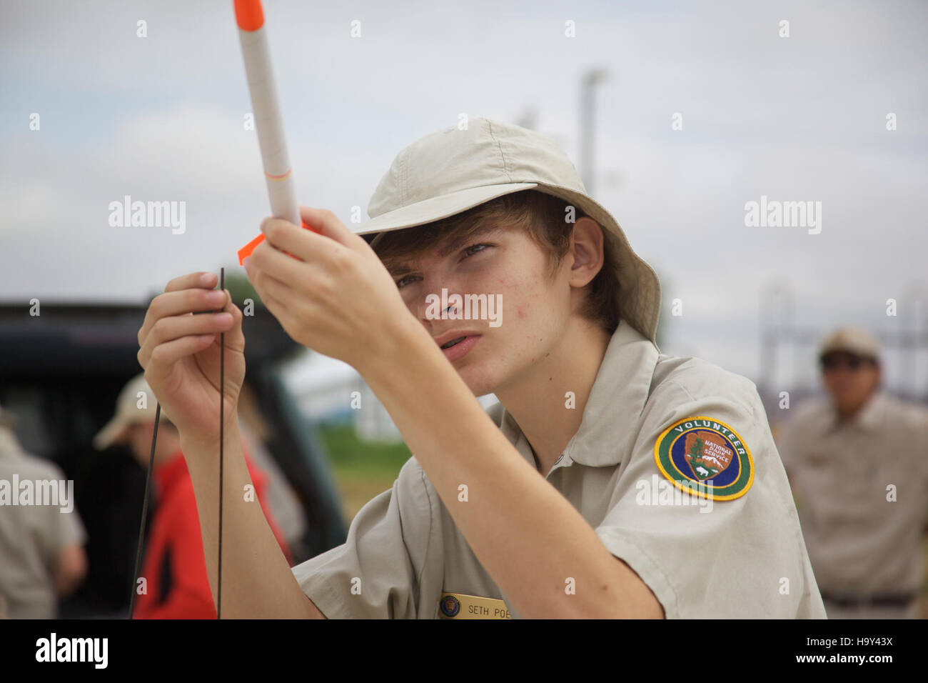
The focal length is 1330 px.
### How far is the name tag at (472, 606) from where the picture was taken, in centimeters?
approximately 124.8 cm

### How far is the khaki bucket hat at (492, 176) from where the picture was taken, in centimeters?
approximately 117.5 cm

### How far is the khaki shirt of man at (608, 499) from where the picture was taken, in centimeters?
approximately 119.4 cm

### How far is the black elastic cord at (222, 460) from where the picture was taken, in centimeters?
approximately 109.8 cm

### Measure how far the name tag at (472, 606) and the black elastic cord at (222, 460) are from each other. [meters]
approximately 0.297 m

